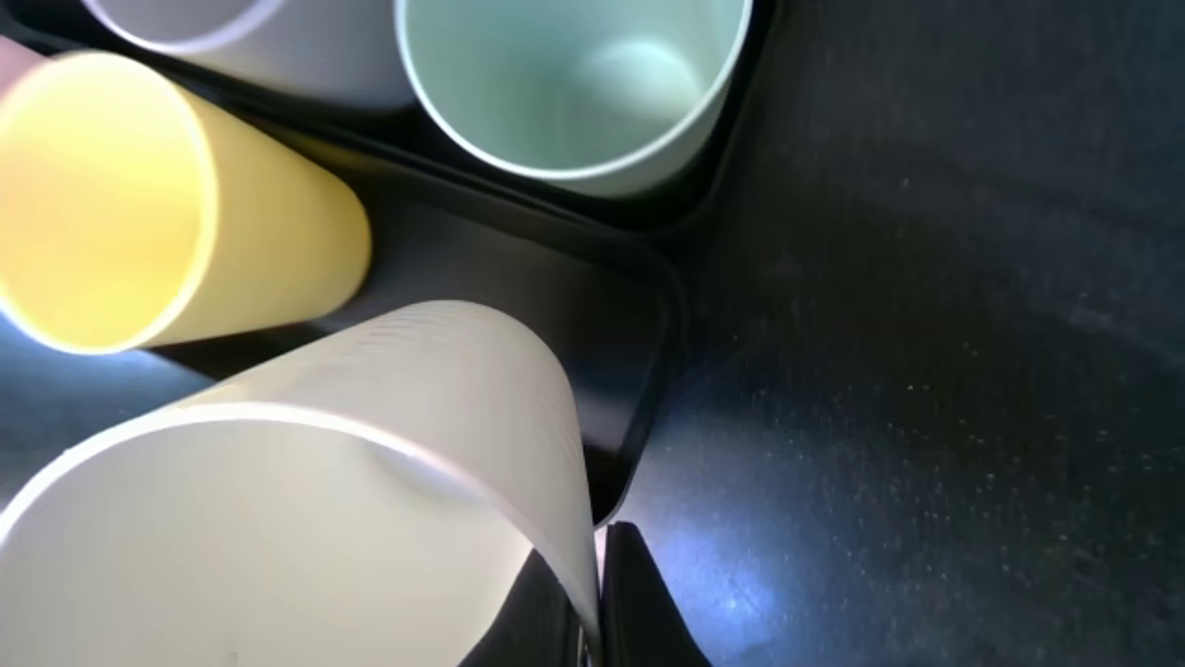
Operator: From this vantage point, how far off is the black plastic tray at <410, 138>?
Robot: 21.5 centimetres
